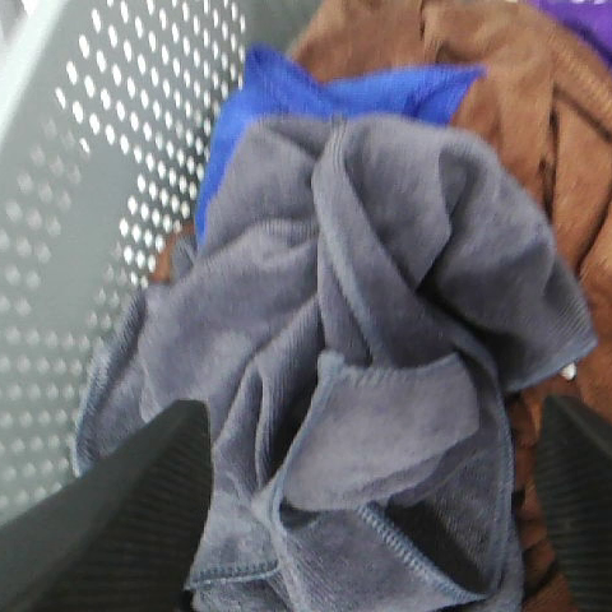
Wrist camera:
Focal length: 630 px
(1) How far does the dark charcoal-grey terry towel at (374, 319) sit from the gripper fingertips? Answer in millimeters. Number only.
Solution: 101
